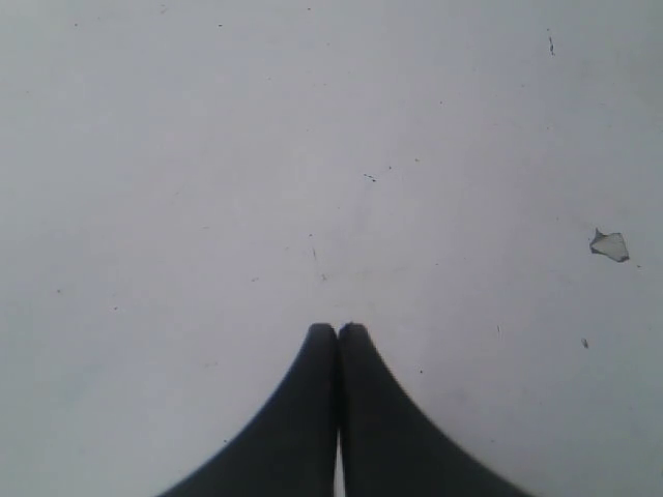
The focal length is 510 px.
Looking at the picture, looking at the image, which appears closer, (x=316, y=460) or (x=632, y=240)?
(x=316, y=460)

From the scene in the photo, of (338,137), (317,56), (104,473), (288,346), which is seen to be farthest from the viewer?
(317,56)

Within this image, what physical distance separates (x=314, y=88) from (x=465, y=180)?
12.4cm

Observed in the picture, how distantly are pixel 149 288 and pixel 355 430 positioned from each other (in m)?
0.190

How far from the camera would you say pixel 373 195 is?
29.1 centimetres

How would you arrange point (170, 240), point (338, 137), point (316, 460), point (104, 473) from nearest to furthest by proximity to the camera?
point (316, 460) < point (104, 473) < point (170, 240) < point (338, 137)

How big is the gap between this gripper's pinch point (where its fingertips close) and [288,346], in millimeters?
113

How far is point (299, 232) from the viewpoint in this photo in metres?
0.270

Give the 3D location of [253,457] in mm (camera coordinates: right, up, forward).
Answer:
(-10, -30, 67)

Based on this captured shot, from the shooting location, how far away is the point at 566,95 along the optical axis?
1.201 feet

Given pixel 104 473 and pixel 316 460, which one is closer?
pixel 316 460

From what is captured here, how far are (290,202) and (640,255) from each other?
19.0 cm

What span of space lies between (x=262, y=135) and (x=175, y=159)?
0.180 ft

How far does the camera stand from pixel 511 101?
35.7cm

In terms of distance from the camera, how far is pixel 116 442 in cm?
19.9

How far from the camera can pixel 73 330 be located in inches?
8.94

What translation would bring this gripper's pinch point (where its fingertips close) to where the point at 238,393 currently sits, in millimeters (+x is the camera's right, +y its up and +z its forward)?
(-40, -39, 94)

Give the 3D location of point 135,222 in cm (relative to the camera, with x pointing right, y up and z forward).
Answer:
(-10.1, 0.2, 26.7)

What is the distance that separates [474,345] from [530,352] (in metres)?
0.025

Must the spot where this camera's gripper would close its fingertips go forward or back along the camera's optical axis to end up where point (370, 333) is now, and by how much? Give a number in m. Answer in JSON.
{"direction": "forward", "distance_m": 0.115}

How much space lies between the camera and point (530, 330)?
241mm

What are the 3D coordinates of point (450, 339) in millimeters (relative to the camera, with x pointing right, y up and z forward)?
(56, -52, 236)

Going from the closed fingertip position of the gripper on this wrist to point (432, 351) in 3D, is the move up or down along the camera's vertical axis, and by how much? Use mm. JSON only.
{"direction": "down", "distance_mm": 25}

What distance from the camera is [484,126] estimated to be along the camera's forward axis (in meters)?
0.338

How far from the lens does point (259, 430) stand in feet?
0.244

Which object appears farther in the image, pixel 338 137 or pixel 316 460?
pixel 338 137

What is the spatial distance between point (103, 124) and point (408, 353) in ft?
0.745
